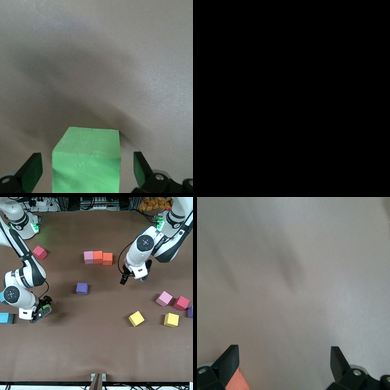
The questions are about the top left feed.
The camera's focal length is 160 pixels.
**How far away from the fingertips is the green block at (x=87, y=161)?**
0.038 meters

